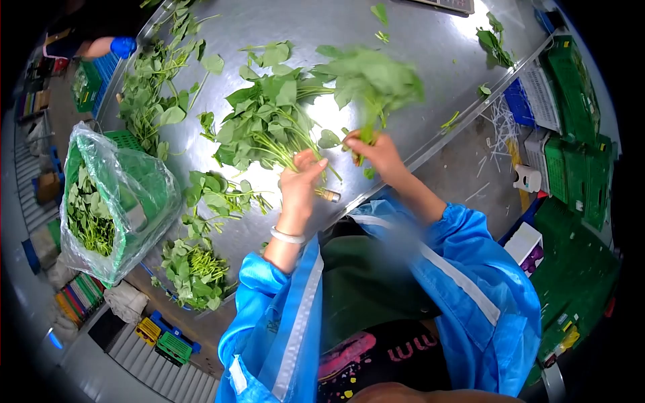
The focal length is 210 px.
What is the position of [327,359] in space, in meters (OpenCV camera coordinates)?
(0.020, 0.174, 0.190)

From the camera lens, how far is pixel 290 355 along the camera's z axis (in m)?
0.186

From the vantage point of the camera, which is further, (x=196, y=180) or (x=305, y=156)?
(x=196, y=180)

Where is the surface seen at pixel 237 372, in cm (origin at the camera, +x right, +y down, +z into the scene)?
(-8.2, 18.3, 16.3)

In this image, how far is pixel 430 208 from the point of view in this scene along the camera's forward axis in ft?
1.122

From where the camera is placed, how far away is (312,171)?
1.283 ft

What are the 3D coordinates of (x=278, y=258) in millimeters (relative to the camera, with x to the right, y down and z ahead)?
(-61, 96, 378)

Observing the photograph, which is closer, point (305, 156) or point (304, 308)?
point (304, 308)

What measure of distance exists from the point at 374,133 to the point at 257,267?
33.8 cm

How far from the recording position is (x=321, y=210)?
0.589 meters

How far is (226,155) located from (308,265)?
0.414 metres

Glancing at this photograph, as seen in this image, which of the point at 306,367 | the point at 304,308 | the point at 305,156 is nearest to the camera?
the point at 306,367

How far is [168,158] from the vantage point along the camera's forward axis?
1.982ft

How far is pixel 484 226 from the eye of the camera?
28.0cm

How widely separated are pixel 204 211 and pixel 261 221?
21.9cm

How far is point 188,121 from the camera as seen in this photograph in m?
0.553

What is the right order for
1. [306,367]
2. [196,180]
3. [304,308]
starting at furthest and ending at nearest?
[196,180]
[304,308]
[306,367]

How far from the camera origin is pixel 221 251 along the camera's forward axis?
719 millimetres

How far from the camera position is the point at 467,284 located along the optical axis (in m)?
0.162

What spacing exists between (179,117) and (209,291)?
2.127 feet

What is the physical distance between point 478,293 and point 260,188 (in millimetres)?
578

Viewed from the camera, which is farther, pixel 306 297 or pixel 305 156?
pixel 305 156

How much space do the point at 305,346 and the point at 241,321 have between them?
16.8cm
